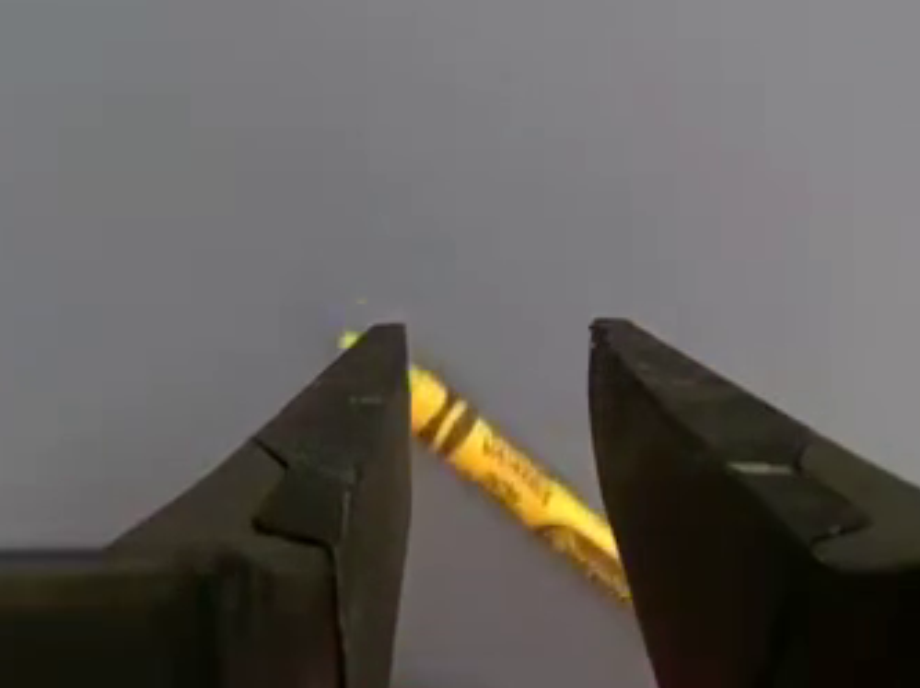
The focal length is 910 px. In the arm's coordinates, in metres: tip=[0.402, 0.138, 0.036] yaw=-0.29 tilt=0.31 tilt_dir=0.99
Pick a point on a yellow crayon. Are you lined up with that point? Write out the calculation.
Yellow crayon: at (451, 429)
Spot straight below the gripper: (448, 323)
Gap right in the image ≈ 0.001 m
Gap up in the image ≈ -0.017 m
Image right, in the arm's axes = (cos(yaw), sin(yaw)) = (cos(-0.29), sin(-0.29)) = (0.958, -0.286)
Image up, in the arm's axes = (-sin(yaw), cos(yaw)) = (0.286, 0.958)
Move = gap right × image right + gap up × image up = 0.001 × (0.958, -0.286) + (-0.017) × (0.286, 0.958) = (-0.004, -0.017) m
Target = tip + move = (0.402, 0.138) + (-0.004, -0.017) = (0.398, 0.121) m
Length of the move = √((-0.004)² + (-0.017)²) = 0.017 m
Lined up (within 0.02 m)? 0.017 < 0.02, so yes
